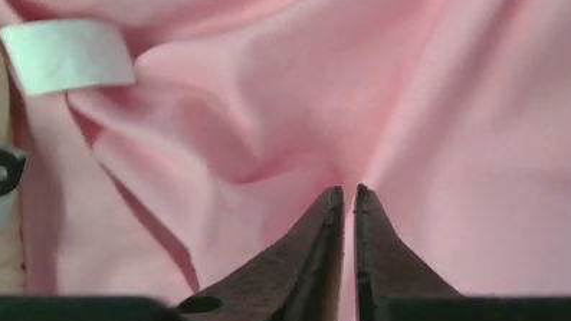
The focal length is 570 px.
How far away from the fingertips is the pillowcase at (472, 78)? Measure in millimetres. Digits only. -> 85
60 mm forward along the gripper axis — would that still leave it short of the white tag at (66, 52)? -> Yes.
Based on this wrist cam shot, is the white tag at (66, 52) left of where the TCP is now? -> Yes.
